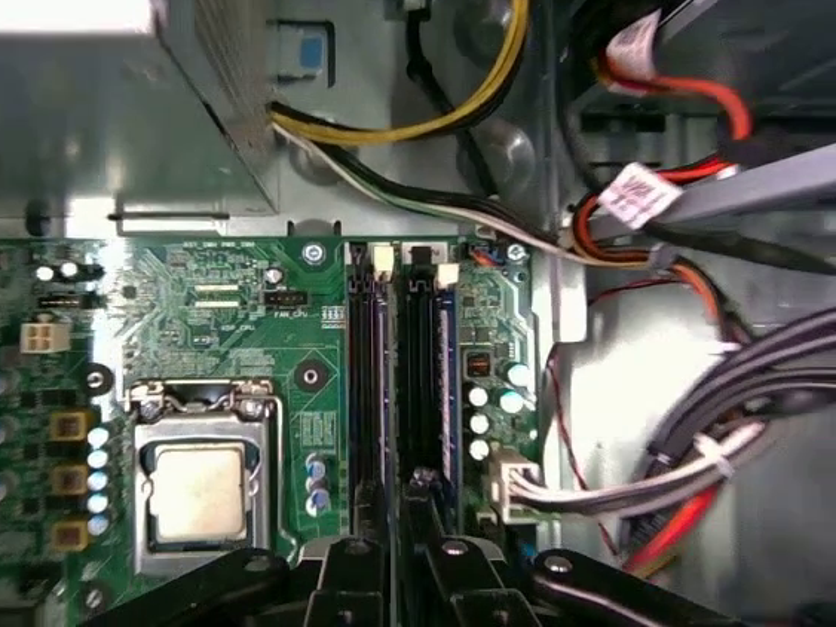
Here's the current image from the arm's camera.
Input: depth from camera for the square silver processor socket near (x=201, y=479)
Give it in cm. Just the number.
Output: 20.0
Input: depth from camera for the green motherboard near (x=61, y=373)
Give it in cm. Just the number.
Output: 20.5
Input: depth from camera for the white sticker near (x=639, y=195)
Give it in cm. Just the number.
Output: 14.1
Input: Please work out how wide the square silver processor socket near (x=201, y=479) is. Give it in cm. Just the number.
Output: 3.2
